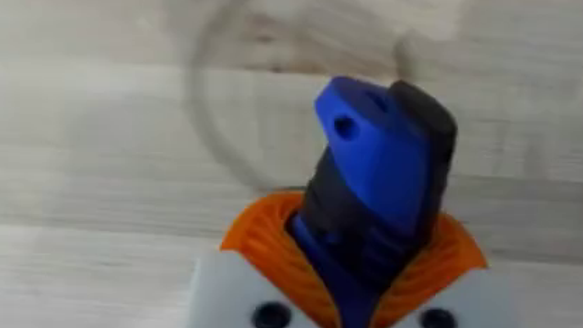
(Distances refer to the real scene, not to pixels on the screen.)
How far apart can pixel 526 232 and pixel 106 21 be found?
0.23 m

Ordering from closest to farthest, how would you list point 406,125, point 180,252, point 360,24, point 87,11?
point 406,125 → point 360,24 → point 87,11 → point 180,252

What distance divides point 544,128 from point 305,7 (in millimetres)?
127

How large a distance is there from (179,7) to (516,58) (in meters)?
0.16

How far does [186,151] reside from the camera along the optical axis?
275 millimetres

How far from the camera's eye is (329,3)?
0.776ft

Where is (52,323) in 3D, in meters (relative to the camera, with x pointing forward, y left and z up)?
(0.327, 0.146, -0.098)

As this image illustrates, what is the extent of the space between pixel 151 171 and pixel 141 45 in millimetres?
65

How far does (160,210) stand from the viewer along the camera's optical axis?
28.9 centimetres

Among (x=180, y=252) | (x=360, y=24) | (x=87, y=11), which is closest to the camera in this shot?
(x=360, y=24)

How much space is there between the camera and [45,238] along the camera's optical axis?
1.009ft

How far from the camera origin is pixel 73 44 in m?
0.27

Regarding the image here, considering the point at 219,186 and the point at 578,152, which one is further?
the point at 219,186

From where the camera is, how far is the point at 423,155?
0.16 metres

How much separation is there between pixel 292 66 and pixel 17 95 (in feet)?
0.47

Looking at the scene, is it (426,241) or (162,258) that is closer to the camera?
(426,241)

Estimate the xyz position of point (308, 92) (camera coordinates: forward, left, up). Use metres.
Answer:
(0.253, -0.009, 0.035)

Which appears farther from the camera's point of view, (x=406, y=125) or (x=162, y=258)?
(x=162, y=258)

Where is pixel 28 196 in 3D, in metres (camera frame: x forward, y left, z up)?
(0.300, 0.145, -0.018)

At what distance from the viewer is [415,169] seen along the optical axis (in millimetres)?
164

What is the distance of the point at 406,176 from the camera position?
16.4 cm

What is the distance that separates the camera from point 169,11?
0.825ft

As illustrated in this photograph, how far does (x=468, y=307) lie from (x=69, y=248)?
0.24m
